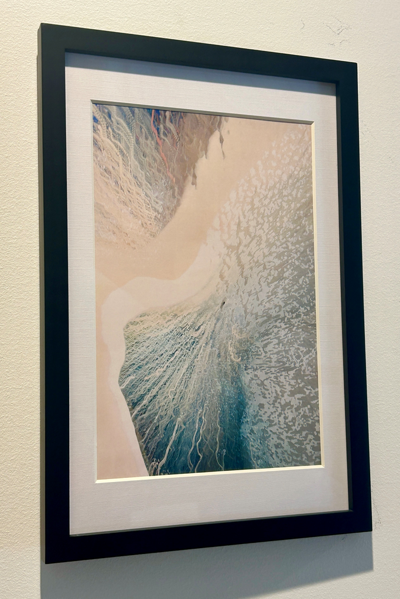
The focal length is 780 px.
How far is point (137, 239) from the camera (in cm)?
72.5
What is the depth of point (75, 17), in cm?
73.4
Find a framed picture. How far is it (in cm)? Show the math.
Position in the image: (197, 298)
Edges: (190, 42), (207, 546)
Size in pixels = sqrt((207 - 190)**2 + (546 - 42)**2) = 504 px
Physical size ~ 47.5 cm
Distance from the camera = focal length * physical size / size in pixels = 780 * 47.5 / 504 = 73.5 cm
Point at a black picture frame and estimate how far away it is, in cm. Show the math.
Position in the image: (58, 296)
Edges: (176, 41), (189, 548)
Size in pixels = sqrt((189 - 176)**2 + (548 - 41)**2) = 507 px
Physical size ~ 46.6 cm
Distance from the camera = focal length * physical size / size in pixels = 780 * 46.6 / 507 = 71.7 cm
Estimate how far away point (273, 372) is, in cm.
75.7
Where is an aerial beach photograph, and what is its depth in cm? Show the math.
Position in the image: (203, 292)
Edges: (194, 113), (212, 472)
Size in pixels = sqrt((212 - 194)**2 + (472 - 113)**2) = 359 px
Physical size ~ 34.1 cm
Distance from the camera = focal length * physical size / size in pixels = 780 * 34.1 / 359 = 74.1 cm
